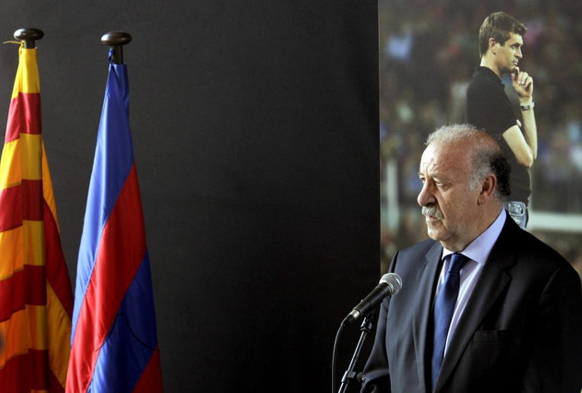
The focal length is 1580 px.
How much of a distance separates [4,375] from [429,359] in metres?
2.54

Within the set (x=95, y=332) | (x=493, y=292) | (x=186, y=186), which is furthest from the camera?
(x=186, y=186)

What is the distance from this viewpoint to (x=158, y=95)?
23.6ft

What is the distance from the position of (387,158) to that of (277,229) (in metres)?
0.86

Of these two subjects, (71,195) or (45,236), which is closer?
(45,236)

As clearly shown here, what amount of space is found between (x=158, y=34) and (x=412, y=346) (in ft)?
10.2

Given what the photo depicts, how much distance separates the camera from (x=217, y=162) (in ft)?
22.5

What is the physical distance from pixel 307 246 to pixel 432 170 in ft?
6.96

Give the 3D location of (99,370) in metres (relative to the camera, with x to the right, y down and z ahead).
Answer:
(-0.70, 0.64, 5.81)

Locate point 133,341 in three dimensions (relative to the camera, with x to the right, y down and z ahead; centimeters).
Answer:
(-59, 54, 593)

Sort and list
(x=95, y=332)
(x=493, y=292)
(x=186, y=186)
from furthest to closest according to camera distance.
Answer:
(x=186, y=186), (x=95, y=332), (x=493, y=292)

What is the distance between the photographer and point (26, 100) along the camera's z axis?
6512 mm

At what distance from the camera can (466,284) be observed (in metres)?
4.37

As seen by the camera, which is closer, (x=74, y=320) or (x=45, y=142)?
(x=74, y=320)

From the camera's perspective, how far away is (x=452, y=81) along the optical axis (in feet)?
18.0

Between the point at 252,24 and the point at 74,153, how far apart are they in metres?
1.52

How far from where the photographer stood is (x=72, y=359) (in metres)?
5.93

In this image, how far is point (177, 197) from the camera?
714 centimetres

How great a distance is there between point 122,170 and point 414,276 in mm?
1754

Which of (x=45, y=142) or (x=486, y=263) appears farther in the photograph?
(x=45, y=142)

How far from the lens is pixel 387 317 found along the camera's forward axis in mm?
4777

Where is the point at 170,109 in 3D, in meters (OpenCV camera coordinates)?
(-0.54, -0.39, 7.13)

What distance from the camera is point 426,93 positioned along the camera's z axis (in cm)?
562
